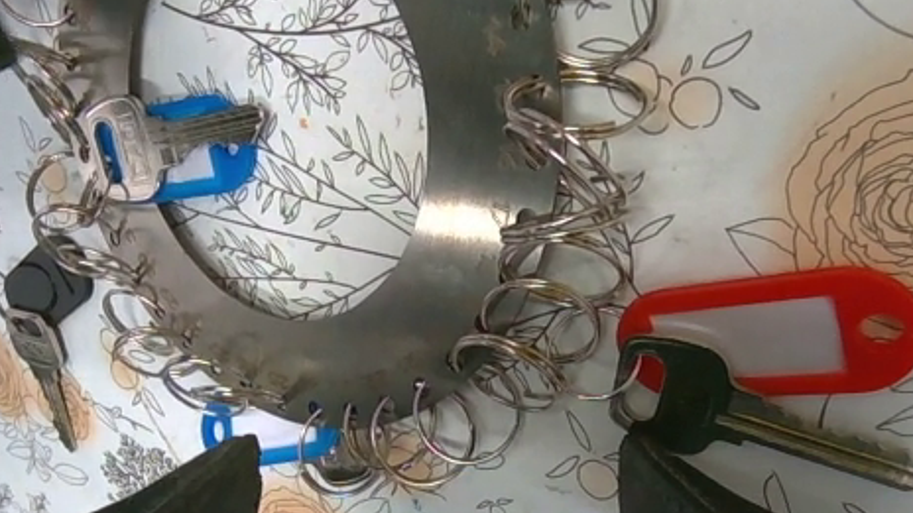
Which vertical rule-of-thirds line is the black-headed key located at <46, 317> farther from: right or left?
Right.
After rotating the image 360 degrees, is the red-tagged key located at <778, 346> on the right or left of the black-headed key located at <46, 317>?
Right.
